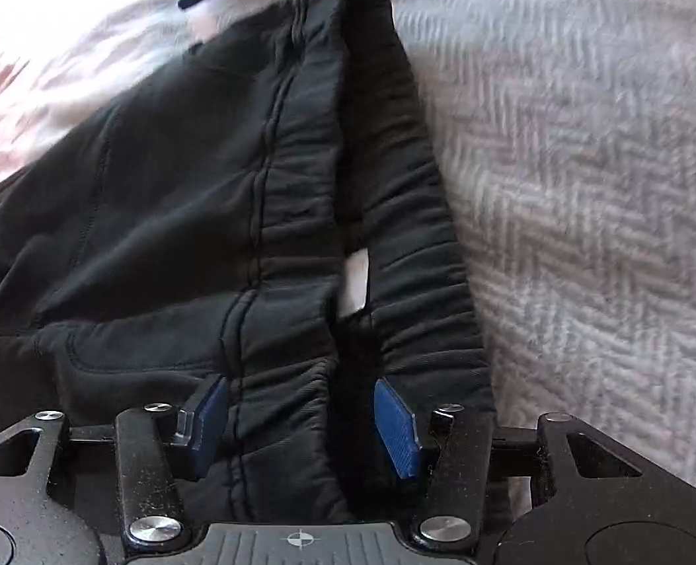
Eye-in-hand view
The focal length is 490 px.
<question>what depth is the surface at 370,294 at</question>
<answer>About 18.9 cm from the camera.</answer>
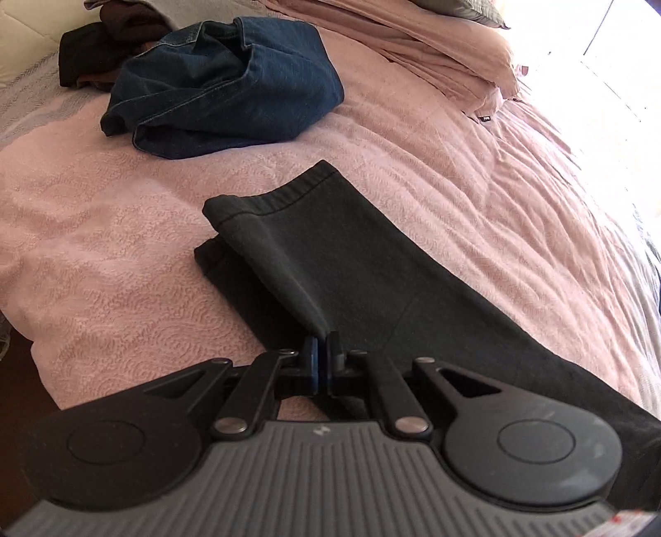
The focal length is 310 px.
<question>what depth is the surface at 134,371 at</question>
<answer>About 14.8 cm from the camera.</answer>
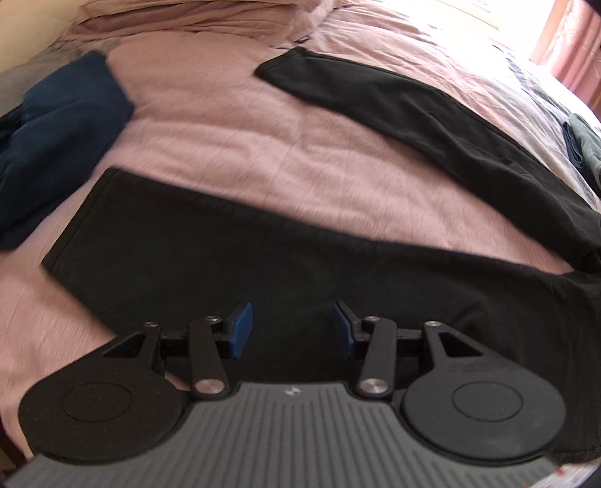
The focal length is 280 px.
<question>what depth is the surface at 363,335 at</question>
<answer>About 9.8 cm from the camera.</answer>
